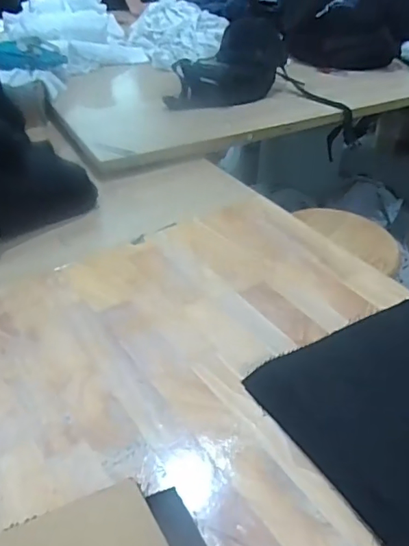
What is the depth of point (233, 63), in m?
1.186
